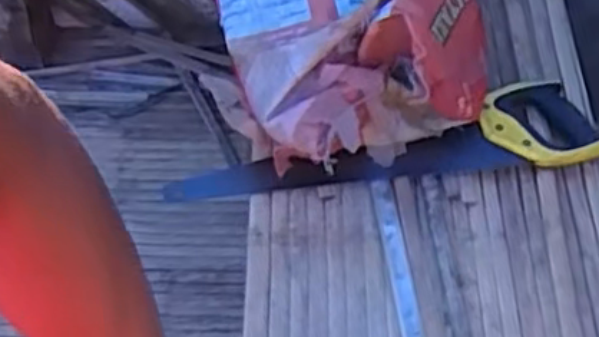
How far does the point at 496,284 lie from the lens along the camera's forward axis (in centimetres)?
109.3

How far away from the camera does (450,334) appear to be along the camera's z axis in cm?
104.5

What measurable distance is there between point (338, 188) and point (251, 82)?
0.18 meters

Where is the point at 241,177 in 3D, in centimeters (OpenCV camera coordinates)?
(-8.0, 1.2, 115.6)

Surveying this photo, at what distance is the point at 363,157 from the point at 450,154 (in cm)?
12.4

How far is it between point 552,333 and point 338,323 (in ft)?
0.86

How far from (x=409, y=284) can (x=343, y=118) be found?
0.745ft

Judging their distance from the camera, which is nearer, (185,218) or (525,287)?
(525,287)

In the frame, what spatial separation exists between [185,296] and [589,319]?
30.36 inches

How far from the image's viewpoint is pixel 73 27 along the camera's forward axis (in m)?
1.87

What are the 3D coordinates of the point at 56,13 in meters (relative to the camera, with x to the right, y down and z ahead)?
(-0.535, -0.340, 1.856)

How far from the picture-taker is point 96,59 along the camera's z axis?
1.85m

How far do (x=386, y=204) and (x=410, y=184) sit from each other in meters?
0.04

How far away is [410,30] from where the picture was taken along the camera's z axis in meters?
1.10

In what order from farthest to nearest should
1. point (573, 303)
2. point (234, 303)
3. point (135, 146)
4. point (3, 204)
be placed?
point (135, 146) → point (234, 303) → point (573, 303) → point (3, 204)

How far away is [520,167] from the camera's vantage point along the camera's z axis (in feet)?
3.87

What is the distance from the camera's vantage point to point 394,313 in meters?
1.05

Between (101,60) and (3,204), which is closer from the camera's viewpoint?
(3,204)

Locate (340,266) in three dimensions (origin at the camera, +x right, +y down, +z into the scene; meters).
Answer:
(0.052, 0.125, 1.091)

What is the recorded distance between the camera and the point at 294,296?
1.06 meters

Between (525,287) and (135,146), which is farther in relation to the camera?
(135,146)

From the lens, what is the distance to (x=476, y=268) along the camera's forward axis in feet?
3.63

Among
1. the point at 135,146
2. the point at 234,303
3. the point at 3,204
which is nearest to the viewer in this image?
the point at 3,204
